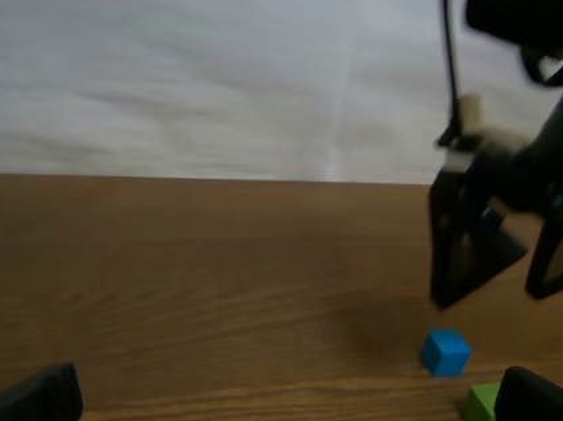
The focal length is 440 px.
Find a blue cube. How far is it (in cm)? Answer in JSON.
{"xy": [445, 353], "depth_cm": 34.4}
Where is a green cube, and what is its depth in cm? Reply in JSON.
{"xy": [478, 406], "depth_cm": 30.7}
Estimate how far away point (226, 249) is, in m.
0.48
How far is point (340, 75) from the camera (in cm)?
60.7
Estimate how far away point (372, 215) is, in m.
0.60
